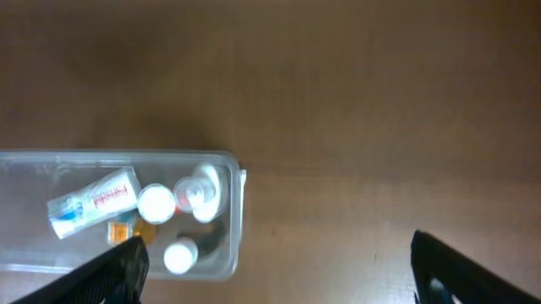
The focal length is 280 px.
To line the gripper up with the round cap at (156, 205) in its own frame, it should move 103 mm left and 78 mm down.
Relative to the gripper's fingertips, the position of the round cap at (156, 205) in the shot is higher.
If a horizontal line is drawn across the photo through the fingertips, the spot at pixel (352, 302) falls below it.
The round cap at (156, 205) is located 186 mm from the end effector's fingertips.
